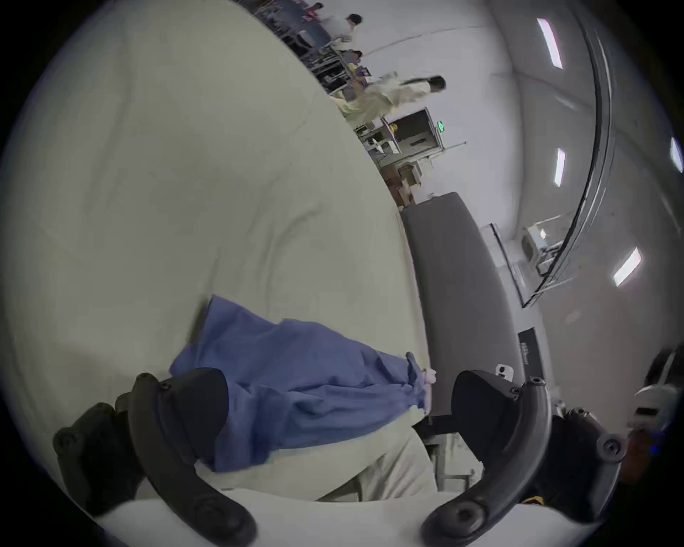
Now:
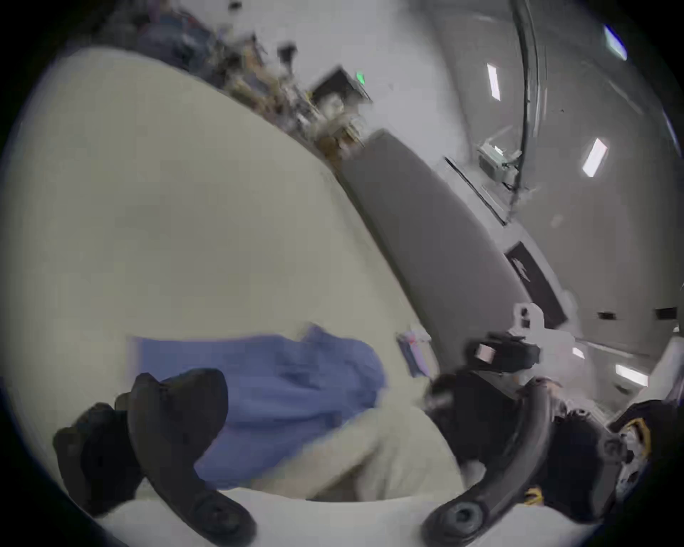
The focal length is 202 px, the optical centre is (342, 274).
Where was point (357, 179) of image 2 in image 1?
[419, 225]
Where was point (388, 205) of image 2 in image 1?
[439, 259]
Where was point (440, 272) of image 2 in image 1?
[464, 333]
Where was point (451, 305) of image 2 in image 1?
[463, 364]
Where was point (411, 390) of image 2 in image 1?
[418, 421]
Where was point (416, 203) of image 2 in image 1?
[464, 267]
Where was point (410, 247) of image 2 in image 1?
[446, 303]
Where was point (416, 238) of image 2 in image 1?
[454, 297]
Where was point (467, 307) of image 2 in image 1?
[476, 370]
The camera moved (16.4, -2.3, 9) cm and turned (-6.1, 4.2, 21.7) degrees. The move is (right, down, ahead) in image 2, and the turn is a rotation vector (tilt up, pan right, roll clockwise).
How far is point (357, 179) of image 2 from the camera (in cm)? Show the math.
Same point in image 1: (419, 225)
Lens distortion: too large to triangulate
Depth ≈ 128.9 cm
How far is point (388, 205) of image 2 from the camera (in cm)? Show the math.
Same point in image 1: (439, 259)
Lens distortion: too large to triangulate
Depth ≈ 111.3 cm
